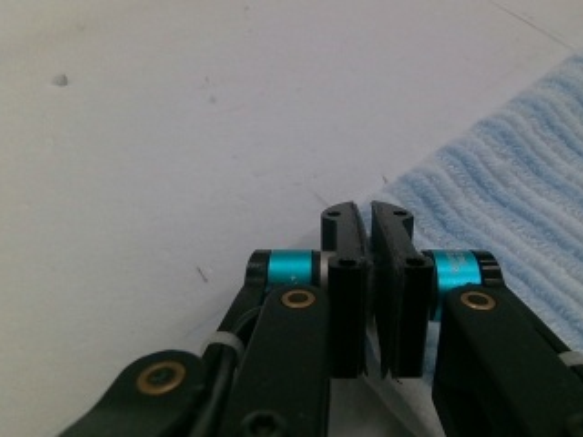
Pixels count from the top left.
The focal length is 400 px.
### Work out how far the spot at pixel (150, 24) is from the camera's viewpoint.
18.0 centimetres or so.

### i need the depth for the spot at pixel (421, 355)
The depth is 7.6 centimetres.

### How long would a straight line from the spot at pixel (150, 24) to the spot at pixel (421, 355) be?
roughly 17.7 centimetres

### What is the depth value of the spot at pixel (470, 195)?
12.9 centimetres or so.

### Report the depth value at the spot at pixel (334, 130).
14.5 centimetres or so.

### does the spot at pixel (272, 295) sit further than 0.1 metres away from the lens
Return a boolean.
False

